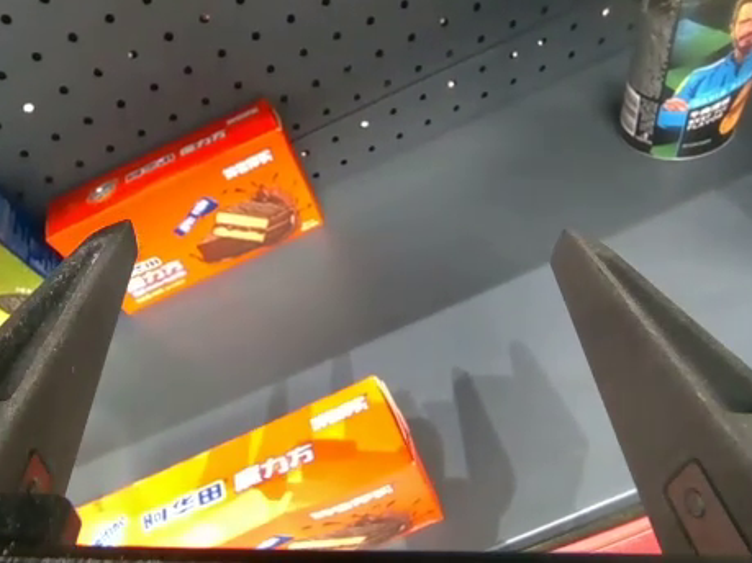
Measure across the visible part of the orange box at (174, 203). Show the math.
True span: about 10.7 cm
Opposite edges: (151, 154), (209, 275)
Span in the image = sqrt((209 - 151)^2 + (275 - 154)^2) = 134 px
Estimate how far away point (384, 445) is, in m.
0.196
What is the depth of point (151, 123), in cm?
37.8
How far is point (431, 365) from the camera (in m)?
0.328
